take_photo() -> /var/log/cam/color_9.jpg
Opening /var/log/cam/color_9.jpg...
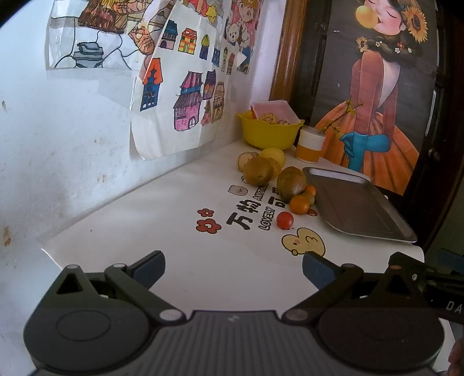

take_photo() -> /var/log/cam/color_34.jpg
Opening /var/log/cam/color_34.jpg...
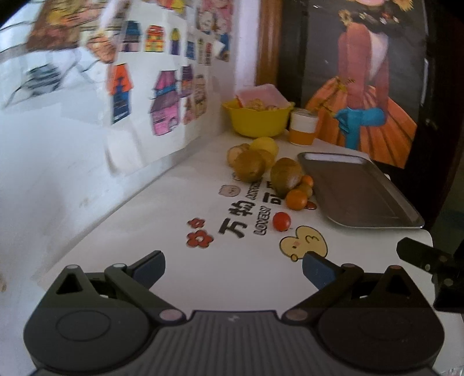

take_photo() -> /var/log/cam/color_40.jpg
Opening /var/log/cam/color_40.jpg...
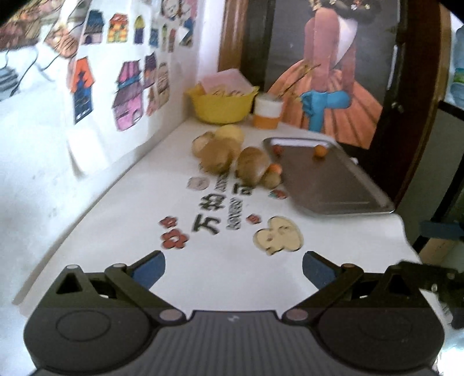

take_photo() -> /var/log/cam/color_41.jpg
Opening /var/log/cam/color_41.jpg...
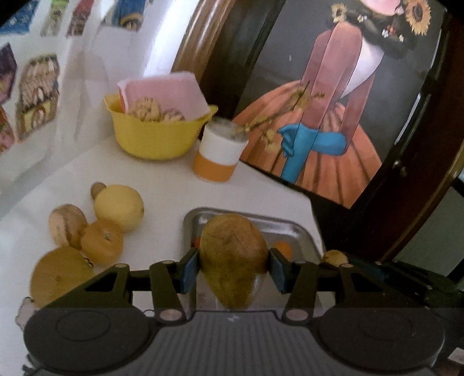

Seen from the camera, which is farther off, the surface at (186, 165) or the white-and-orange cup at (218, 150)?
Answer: The surface at (186, 165)
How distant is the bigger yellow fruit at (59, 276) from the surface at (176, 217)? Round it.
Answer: About 0.19m
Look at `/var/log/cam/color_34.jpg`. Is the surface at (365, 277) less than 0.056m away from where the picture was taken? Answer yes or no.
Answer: No
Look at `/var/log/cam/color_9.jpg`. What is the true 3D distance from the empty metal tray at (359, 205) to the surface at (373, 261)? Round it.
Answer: About 0.19m
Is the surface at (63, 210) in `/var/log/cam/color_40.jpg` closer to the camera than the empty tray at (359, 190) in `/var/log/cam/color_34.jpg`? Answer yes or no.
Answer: Yes
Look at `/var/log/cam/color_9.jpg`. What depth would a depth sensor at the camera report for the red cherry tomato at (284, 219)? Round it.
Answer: About 0.28m
